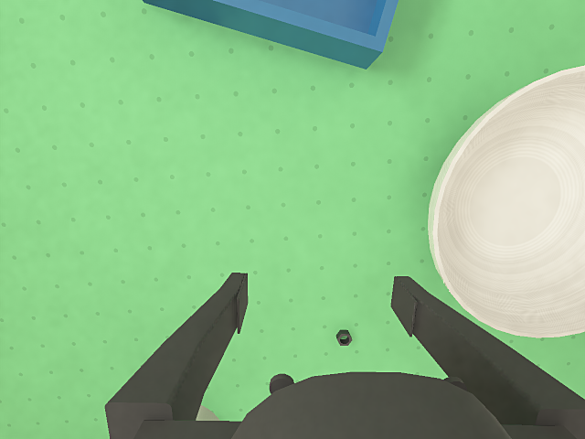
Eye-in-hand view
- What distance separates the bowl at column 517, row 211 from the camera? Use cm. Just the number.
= 24
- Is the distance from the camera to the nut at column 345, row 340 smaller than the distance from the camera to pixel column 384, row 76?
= no
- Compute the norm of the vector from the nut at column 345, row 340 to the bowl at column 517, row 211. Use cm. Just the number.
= 19
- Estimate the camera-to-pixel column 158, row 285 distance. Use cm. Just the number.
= 26
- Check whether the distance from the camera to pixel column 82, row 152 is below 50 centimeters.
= yes
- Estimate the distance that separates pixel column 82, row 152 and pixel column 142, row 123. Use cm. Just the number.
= 6
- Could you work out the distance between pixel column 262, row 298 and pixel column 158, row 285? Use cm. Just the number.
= 10
